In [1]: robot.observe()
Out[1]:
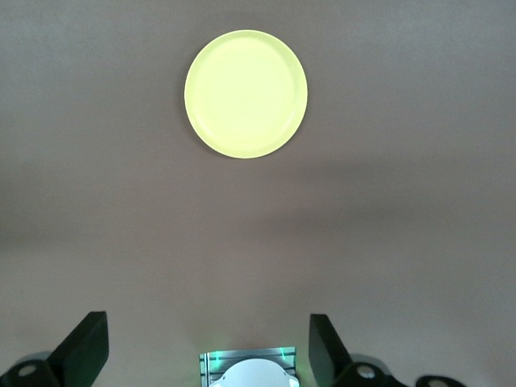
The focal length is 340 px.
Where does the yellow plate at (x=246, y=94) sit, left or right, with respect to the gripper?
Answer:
right
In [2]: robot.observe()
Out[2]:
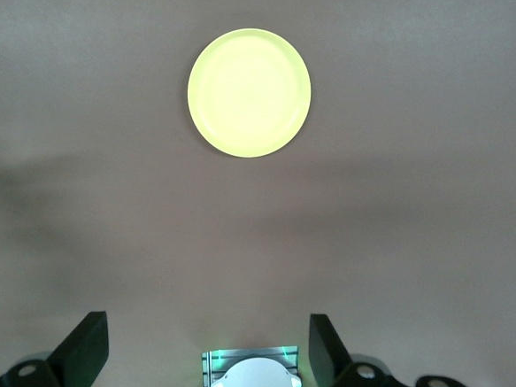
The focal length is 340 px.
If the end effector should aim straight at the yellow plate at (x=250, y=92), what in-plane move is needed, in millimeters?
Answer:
right 37, up 177
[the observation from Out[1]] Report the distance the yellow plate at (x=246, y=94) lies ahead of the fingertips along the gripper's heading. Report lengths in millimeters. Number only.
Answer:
380
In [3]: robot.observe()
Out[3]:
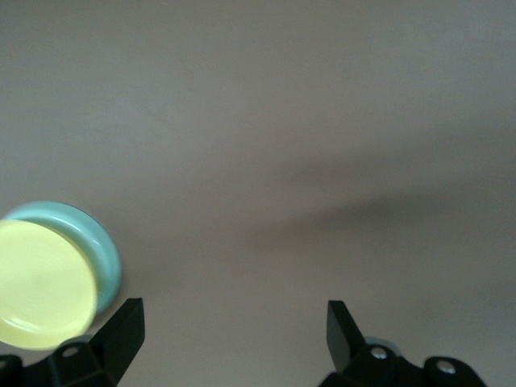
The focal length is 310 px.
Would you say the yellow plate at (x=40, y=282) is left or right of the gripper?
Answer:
left
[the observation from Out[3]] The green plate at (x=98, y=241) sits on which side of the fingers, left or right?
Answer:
left
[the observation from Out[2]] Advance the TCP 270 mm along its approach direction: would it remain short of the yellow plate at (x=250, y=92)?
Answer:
yes
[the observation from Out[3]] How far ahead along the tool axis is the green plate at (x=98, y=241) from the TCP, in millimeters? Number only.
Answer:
244
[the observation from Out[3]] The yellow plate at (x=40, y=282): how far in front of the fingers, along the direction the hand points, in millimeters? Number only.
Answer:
224
